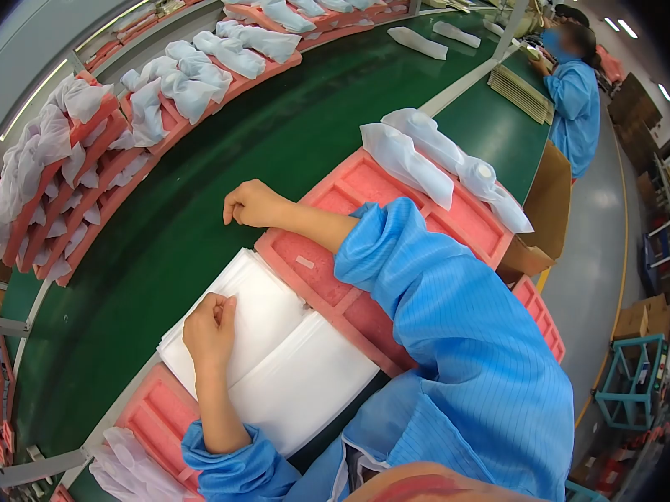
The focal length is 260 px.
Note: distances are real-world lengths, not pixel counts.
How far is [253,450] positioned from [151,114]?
0.648 metres

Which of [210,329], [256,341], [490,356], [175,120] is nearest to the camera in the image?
[490,356]

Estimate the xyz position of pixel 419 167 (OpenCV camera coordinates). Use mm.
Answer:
(142, -140, 400)

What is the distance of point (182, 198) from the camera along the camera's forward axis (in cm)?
48.7

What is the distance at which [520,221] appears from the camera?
0.388m

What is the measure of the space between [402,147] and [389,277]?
0.225 meters

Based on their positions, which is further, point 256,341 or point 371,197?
point 371,197

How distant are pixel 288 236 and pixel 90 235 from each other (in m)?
0.484

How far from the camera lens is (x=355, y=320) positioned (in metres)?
0.380

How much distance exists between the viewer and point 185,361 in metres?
0.326

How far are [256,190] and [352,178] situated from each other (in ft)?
0.578

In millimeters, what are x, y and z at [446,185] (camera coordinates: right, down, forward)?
(192, -113, 403)

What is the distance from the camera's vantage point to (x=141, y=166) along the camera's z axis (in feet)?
1.424

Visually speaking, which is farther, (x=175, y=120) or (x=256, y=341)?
(x=175, y=120)

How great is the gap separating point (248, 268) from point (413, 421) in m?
0.312

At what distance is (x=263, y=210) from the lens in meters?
0.353

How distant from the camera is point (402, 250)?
0.309m

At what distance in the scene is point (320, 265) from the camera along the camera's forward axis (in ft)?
1.321

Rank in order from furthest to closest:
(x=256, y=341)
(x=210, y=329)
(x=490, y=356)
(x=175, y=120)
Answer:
(x=175, y=120), (x=256, y=341), (x=210, y=329), (x=490, y=356)

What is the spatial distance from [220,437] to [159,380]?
0.159 m

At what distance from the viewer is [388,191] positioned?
1.474 feet

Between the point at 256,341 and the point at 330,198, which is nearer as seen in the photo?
the point at 256,341

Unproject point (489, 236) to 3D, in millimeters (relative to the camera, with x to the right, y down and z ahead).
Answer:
(297, -30, 430)
